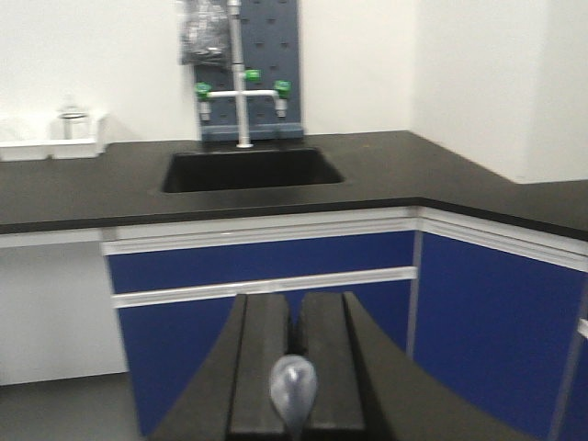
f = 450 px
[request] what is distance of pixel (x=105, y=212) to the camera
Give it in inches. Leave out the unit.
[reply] 40.3
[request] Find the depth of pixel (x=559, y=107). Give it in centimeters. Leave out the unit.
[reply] 108.5
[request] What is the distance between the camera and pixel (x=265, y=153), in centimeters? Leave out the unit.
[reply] 151.2
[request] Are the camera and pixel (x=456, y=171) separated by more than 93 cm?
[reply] yes
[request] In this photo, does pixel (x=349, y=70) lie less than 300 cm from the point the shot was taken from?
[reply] yes
